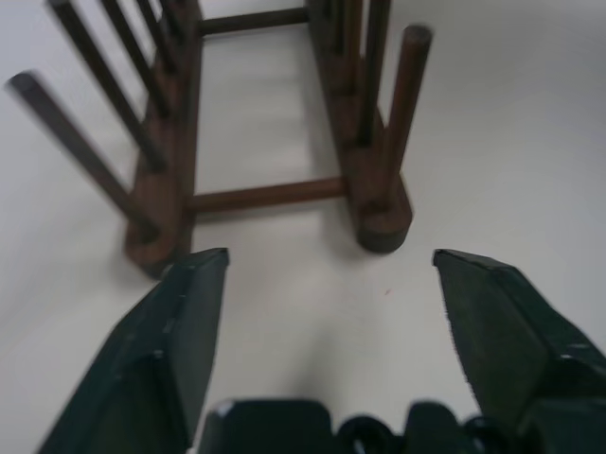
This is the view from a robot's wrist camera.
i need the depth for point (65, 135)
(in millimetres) 108 mm
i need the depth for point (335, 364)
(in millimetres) 138 mm
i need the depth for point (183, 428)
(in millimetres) 69 mm
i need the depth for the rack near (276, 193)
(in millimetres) 173 mm
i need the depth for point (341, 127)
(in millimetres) 182 mm
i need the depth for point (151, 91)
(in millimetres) 179 mm
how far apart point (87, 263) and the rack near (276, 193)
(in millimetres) 91 mm
